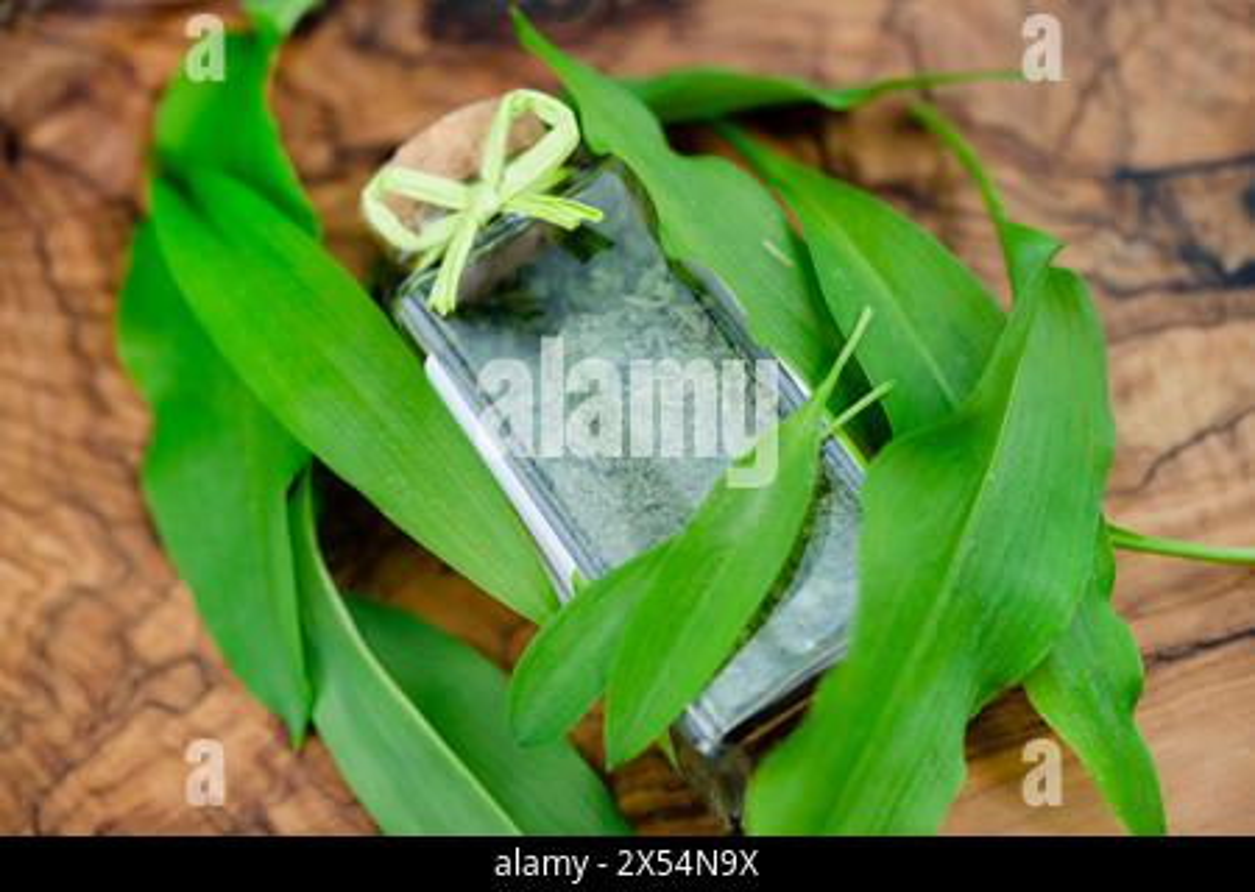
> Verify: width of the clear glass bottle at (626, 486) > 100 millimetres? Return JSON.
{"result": false}
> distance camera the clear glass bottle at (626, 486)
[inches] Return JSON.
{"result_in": 18.2}
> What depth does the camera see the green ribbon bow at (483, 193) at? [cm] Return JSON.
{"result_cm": 47.4}
